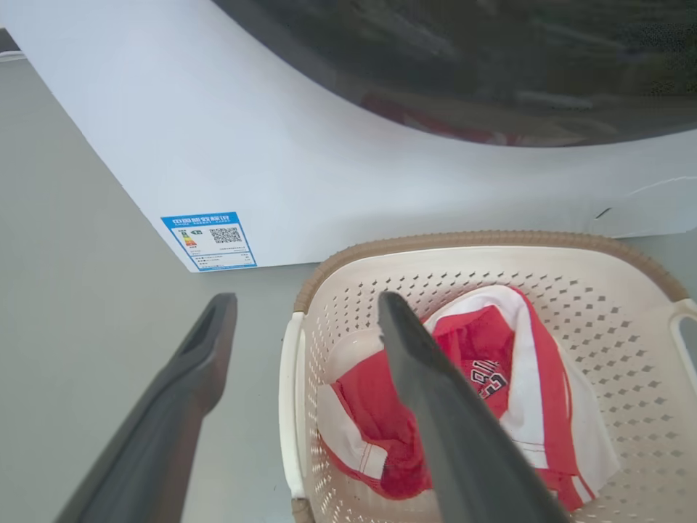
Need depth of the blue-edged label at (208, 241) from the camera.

0.339m from the camera.

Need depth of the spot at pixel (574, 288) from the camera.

0.327m from the camera.

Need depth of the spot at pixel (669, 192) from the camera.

0.362m from the camera.

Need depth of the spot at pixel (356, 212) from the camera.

0.329m from the camera.

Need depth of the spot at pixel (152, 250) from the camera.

0.431m from the camera.

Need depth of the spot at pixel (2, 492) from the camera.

0.290m from the camera.

